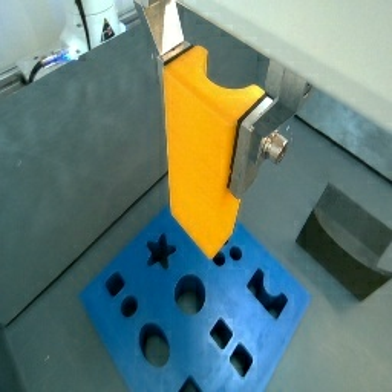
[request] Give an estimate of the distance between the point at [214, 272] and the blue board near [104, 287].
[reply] Approximately 16 cm.
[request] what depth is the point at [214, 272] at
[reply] Approximately 35 cm.
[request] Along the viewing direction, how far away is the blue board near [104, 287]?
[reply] Approximately 33 cm.
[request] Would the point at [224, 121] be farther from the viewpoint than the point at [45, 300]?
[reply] No.
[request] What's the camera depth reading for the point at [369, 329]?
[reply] Approximately 36 cm.
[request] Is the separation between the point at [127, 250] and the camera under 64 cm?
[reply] Yes.
